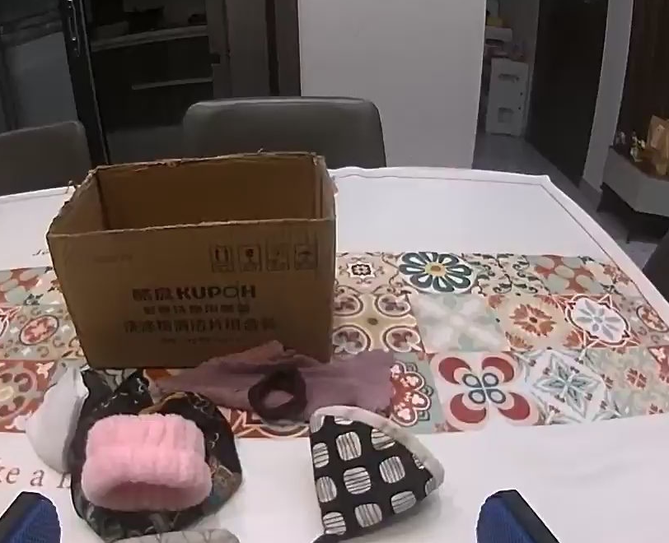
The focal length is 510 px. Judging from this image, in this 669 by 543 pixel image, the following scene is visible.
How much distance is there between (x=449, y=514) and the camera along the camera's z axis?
33.5 centimetres

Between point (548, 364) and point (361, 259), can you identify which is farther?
point (361, 259)

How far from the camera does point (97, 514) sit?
293 millimetres

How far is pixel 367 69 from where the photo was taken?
1570 mm

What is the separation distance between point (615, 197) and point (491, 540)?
9.506ft

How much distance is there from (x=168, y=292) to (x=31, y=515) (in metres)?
0.330

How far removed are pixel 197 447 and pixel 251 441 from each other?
7.7 cm

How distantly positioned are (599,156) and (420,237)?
256.1 centimetres

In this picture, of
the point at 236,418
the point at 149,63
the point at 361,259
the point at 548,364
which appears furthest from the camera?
the point at 149,63

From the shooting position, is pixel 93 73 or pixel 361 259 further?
pixel 93 73

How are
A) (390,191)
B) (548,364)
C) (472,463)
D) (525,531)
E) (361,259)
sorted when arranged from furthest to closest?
1. (390,191)
2. (361,259)
3. (548,364)
4. (472,463)
5. (525,531)

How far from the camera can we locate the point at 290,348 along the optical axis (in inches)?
17.51

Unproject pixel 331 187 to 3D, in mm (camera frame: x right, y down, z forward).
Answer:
(-2, -72, 427)

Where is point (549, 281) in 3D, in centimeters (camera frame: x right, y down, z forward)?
(27.5, 0.6, 61.1)

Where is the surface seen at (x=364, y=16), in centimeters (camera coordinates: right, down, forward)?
(11.5, -81.2, 147.1)

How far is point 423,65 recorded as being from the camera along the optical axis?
1565 mm

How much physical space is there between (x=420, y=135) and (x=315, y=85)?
0.393 m

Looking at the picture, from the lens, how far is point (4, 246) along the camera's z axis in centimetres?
67.2

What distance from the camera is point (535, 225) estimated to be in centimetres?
74.4

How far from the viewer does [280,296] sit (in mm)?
413

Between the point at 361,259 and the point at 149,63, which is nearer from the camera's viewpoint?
the point at 361,259

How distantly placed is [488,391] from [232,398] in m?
0.232

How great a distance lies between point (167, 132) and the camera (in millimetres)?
3486
